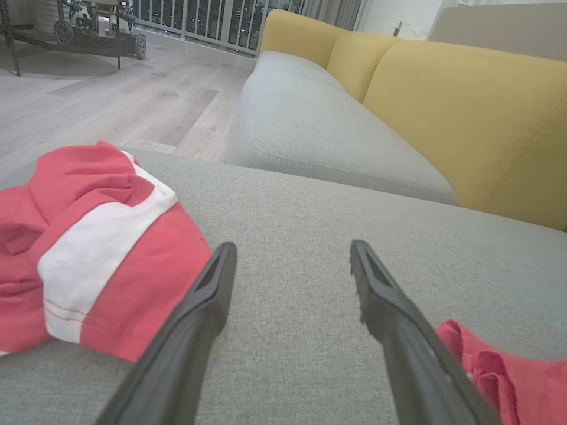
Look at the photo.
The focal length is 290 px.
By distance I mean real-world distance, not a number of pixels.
distance the spot at (175,325) to the spot at (237,73) - 3.416 meters.
proximity winner the spot at (237,73) vs the spot at (98,246) - The spot at (98,246).
the spot at (42,113) observed depth - 1.244 meters.
d(the spot at (316,118), the spot at (323,234)) - 0.572 meters.
the spot at (404,209) z distance from camera - 0.426 meters.
Euclidean distance the spot at (404,209) to the spot at (42,113) - 1.524 meters.
lens-to-spot at (316,118) distance - 0.805 meters.
the spot at (175,325) distance from lens - 0.069 meters.
